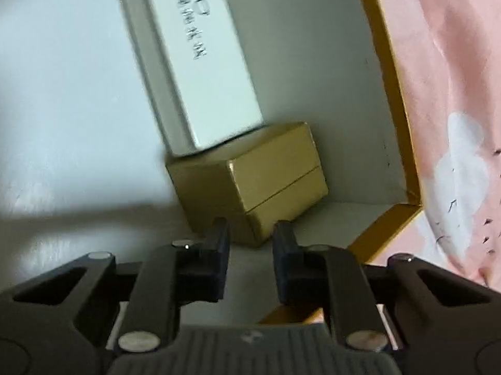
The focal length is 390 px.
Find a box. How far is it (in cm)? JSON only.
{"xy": [262, 177], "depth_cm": 19.2}
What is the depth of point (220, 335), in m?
0.06
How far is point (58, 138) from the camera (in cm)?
18.1
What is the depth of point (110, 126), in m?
0.20
